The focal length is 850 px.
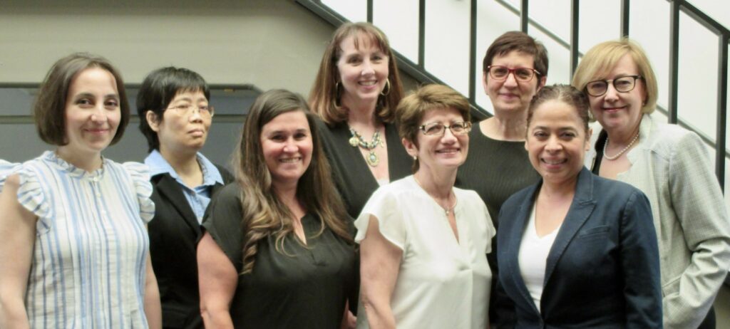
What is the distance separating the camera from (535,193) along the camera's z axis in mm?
2383

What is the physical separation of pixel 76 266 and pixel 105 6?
195 cm

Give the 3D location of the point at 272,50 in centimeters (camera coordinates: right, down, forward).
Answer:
(-43, -53, 393)

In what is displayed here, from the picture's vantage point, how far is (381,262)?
7.84ft

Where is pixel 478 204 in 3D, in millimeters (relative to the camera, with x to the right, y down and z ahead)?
(351, 124, 2617)

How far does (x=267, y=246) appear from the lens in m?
2.36

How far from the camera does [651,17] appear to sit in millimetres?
4949

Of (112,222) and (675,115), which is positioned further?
(675,115)

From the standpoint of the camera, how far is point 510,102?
2816 mm

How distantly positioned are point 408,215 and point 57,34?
2150 mm

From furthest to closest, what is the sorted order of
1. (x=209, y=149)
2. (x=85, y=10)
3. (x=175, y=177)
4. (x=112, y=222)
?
(x=209, y=149), (x=85, y=10), (x=175, y=177), (x=112, y=222)

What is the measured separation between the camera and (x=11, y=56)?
12.5 ft

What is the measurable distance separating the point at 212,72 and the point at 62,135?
1768 millimetres

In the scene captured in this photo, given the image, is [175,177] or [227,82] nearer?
[175,177]

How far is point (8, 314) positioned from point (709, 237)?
1934mm

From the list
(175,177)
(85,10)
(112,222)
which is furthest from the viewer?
(85,10)

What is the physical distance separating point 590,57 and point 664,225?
0.56 meters

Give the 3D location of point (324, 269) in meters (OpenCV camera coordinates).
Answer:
(-0.11, 0.29, 2.38)

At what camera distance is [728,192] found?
15.3 feet

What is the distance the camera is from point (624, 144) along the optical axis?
8.61ft

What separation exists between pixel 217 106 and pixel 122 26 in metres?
0.74

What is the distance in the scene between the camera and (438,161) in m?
2.48
